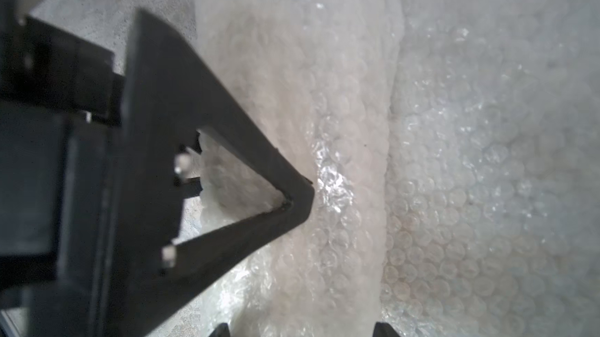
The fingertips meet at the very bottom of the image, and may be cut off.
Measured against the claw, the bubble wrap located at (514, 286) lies right.
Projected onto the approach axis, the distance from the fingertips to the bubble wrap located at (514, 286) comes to 3.4cm.
